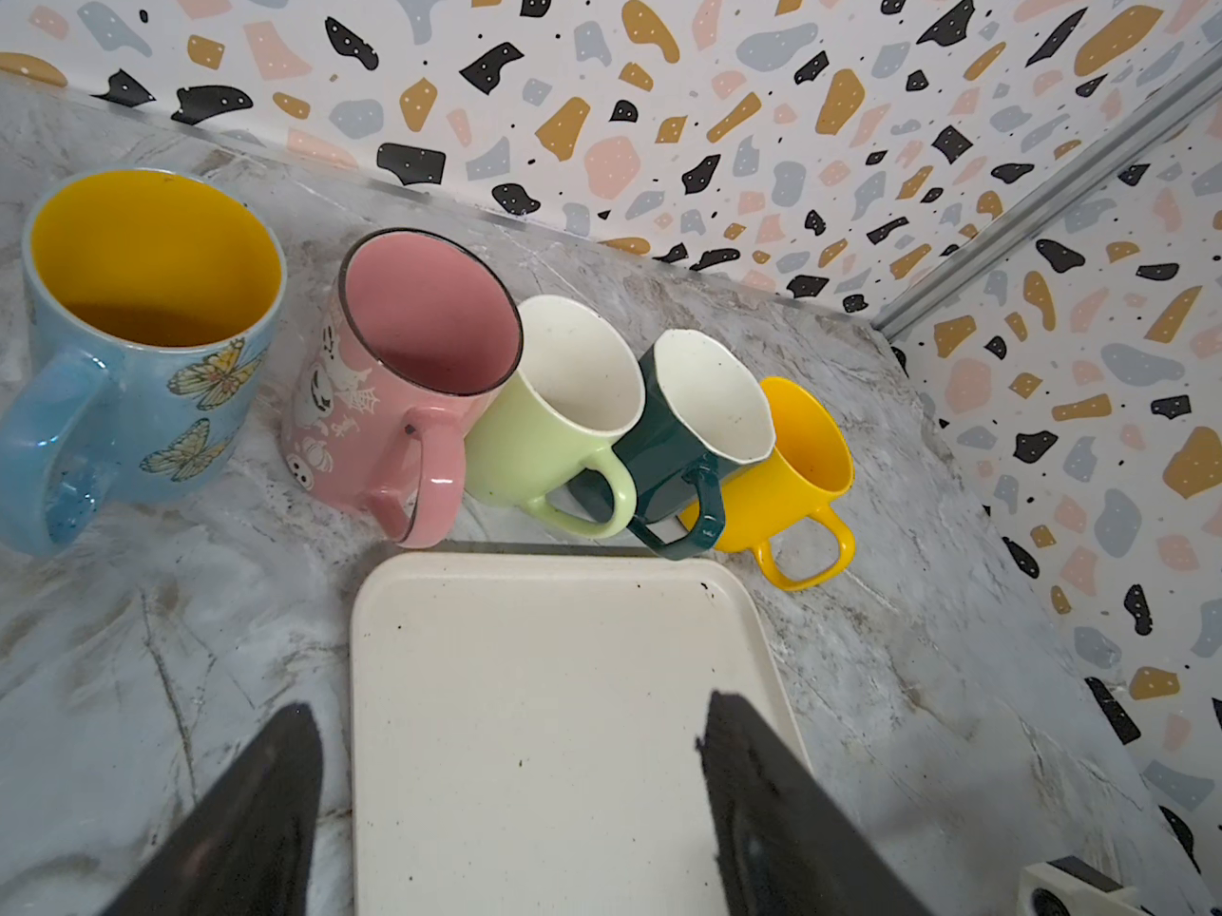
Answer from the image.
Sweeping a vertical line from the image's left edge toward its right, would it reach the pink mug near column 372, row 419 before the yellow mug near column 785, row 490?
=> Yes.
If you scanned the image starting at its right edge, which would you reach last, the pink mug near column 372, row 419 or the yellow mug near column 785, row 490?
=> The pink mug.
